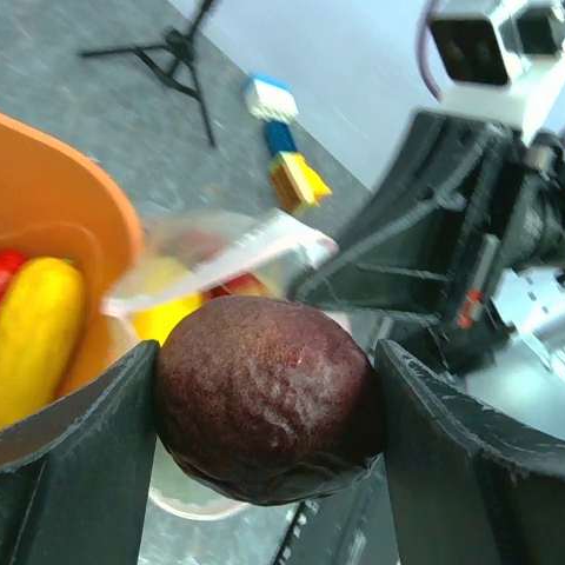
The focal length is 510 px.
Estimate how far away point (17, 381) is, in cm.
30.7
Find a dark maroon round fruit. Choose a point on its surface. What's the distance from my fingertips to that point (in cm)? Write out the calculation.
Where the fingertips would meet: at (268, 347), depth: about 14.9 cm
Dark maroon round fruit: at (267, 394), depth: about 11.1 cm
Forward = object depth - fingertip depth = 11.1 - 14.9 = -3.8 cm
Right of the fingertips: about 0.0 cm
Down from the fingertips: about 0.6 cm
Distance = sqrt(forward^2 + right^2 + down^2) = sqrt((-3.8)^2 + 0.0^2 + 0.6^2) = 3.8 cm
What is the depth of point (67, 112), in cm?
54.6
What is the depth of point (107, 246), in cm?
32.4
